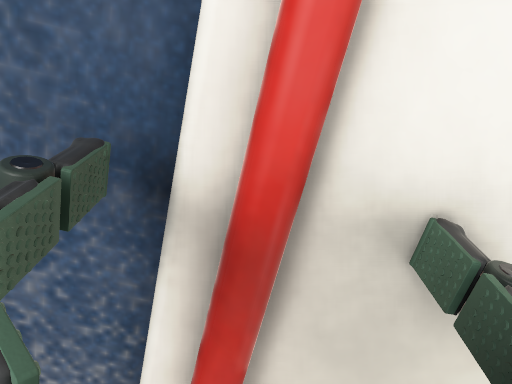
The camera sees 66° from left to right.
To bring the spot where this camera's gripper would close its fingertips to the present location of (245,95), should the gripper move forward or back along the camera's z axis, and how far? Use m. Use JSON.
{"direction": "back", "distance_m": 0.020}

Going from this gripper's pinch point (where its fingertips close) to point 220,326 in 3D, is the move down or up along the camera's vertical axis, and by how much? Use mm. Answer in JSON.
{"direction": "down", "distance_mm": 52}

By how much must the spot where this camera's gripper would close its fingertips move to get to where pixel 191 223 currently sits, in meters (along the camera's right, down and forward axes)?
(-0.034, 0.008, 0.003)

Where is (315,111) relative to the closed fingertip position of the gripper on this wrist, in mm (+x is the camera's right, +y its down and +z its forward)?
(14, -33, -39)

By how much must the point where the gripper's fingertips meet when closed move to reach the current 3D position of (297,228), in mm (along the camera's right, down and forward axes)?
(12, 10, 3)

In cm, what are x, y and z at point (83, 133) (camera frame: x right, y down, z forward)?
(-8.0, -2.7, 18.4)

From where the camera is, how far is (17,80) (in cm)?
17.5

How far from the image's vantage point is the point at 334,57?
12.4 centimetres

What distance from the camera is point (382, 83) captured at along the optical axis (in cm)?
14.7

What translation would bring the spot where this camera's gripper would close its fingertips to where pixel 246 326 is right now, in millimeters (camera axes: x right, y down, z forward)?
(-10, 52, -2)

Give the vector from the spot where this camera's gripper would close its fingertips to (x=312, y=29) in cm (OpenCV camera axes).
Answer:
(1.1, -5.5, -5.0)

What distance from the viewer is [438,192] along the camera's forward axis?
0.165m

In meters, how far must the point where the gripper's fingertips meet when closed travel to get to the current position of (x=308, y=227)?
0.020

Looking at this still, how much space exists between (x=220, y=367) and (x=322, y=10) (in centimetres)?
15.0

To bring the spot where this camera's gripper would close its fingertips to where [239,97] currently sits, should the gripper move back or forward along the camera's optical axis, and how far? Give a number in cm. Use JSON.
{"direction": "back", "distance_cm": 2.0}

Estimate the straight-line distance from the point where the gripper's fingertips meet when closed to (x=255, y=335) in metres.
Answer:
0.058

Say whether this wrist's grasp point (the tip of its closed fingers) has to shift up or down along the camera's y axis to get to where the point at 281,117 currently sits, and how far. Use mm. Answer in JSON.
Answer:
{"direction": "up", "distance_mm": 31}

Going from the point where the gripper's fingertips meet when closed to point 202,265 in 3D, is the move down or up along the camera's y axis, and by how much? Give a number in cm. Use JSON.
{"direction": "down", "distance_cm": 2.8}

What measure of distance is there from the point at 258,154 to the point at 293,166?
0.013 metres
